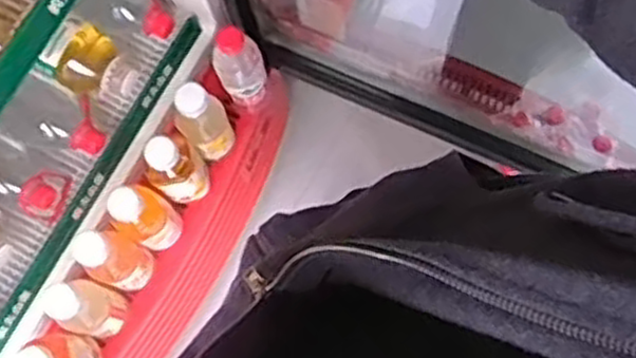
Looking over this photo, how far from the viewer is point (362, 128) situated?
4.651ft

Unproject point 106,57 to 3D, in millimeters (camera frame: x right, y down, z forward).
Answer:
(-285, -164, 1094)

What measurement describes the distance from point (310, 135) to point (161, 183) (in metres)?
0.44

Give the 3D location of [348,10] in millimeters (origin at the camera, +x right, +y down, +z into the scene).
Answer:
(41, -232, 1089)

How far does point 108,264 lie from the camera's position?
101.5cm

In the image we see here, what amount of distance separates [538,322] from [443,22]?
92.1cm

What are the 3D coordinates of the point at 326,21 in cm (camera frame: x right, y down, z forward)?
(1.3, -21.8, 109.8)

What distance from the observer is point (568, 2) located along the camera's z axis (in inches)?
13.60

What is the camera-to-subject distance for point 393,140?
141.0 centimetres

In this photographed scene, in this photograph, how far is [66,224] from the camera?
1084 millimetres

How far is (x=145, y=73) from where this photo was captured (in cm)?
114.0

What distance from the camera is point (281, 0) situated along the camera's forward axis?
1102 millimetres

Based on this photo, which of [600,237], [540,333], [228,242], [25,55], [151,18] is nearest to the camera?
[540,333]

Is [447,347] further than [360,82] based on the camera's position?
No

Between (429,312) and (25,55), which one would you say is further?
(25,55)

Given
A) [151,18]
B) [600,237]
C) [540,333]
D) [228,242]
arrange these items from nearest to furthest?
[540,333]
[600,237]
[151,18]
[228,242]

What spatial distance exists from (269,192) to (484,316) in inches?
47.79

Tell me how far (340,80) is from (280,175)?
1.152ft

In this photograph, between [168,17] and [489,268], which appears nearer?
[489,268]

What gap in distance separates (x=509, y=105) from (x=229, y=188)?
1.486ft

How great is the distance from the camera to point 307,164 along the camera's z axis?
1.46m

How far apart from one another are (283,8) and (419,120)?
0.26m

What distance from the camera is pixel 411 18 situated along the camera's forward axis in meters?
1.12
